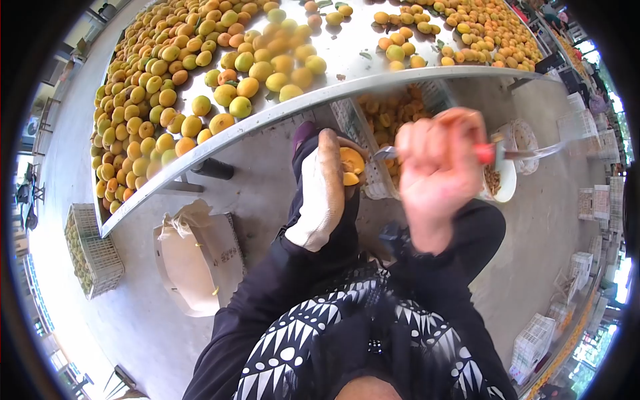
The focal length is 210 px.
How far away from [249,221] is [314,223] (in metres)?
0.570

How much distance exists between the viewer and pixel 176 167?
299 mm

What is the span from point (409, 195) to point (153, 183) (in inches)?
17.47

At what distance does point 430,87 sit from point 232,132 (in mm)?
666

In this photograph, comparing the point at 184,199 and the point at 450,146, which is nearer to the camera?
the point at 450,146

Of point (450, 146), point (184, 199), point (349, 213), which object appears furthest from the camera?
point (184, 199)

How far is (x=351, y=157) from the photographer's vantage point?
251 mm

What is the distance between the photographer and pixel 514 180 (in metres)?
0.539

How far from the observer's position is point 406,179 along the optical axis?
7.65 inches

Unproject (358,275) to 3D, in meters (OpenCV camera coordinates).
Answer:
(0.057, 0.116, 0.366)

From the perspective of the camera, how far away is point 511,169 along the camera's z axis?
0.544m

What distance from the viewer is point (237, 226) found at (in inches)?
29.64

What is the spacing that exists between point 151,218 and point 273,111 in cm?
92.1

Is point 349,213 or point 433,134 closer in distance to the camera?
point 433,134

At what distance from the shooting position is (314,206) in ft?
0.803

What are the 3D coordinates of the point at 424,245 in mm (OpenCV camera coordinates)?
(115, 39, 224)

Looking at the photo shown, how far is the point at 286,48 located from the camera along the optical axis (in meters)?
0.327

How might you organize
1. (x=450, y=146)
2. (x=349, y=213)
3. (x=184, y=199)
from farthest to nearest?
(x=184, y=199), (x=349, y=213), (x=450, y=146)

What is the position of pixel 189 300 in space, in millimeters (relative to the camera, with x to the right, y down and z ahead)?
(-446, 284, 508)

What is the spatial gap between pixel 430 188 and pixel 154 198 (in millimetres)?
1180

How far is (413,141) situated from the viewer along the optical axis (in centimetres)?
16.7

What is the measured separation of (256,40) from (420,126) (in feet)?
1.323
